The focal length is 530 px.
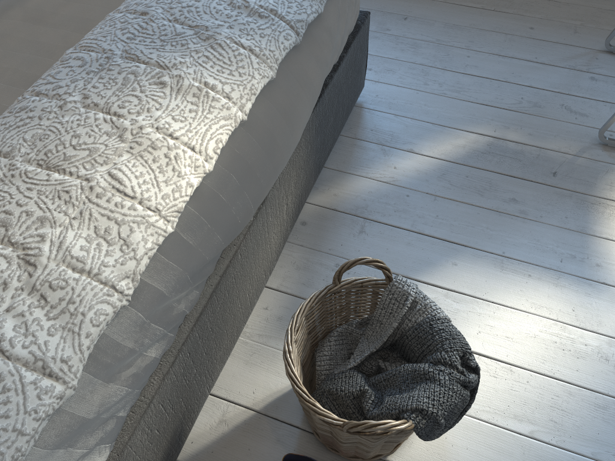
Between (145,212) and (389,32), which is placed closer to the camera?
(145,212)

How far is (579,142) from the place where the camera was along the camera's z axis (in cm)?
173

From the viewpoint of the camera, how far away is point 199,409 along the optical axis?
1147 millimetres

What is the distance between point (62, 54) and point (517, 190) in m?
1.27

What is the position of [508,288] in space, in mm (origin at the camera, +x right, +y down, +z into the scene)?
(528, 126, 1394)

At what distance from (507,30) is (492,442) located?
165 cm

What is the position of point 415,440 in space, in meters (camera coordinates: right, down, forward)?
(0.24, 0.44, 1.16)

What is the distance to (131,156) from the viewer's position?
2.85ft

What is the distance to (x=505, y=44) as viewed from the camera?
207cm

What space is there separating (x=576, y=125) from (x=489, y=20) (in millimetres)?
670

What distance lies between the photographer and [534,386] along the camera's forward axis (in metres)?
1.23

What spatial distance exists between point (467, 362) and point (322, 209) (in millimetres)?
724

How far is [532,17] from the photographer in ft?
7.16

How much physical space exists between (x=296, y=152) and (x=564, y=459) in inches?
35.9

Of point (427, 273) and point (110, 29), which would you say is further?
point (427, 273)

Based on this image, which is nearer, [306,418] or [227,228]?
[227,228]

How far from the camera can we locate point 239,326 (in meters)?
1.25

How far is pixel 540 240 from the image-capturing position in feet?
4.88

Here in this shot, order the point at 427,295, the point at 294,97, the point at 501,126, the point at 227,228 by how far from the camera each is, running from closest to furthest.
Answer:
the point at 227,228 < the point at 294,97 < the point at 427,295 < the point at 501,126

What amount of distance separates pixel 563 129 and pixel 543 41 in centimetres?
52

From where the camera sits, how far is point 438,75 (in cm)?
196

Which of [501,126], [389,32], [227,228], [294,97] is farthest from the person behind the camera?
[389,32]

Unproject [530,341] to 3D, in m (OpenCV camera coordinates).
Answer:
(0.54, 0.25, 1.30)
